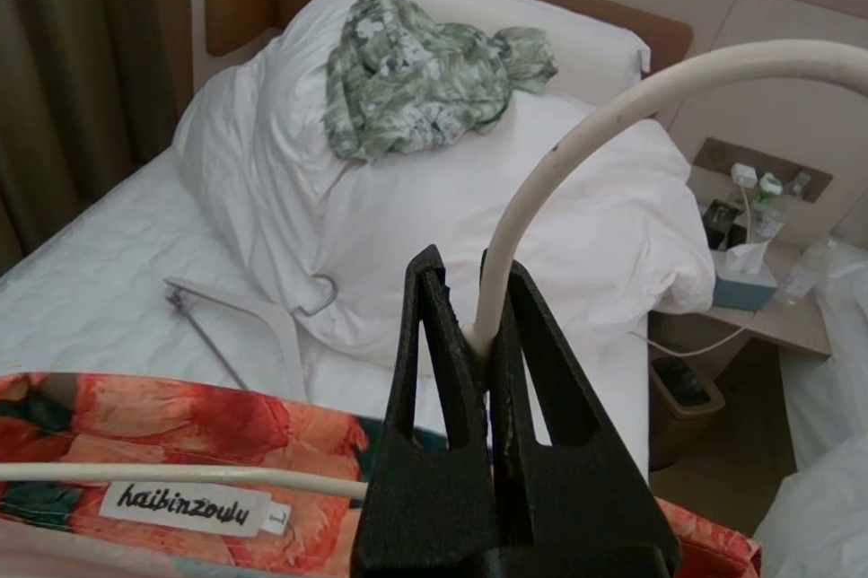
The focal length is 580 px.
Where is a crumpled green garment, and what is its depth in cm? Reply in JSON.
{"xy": [414, 74], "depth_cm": 96.7}
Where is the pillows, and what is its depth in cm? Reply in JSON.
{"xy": [424, 225], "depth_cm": 95.5}
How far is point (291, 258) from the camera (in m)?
1.041
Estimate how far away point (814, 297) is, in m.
1.526
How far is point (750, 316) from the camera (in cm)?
145.3
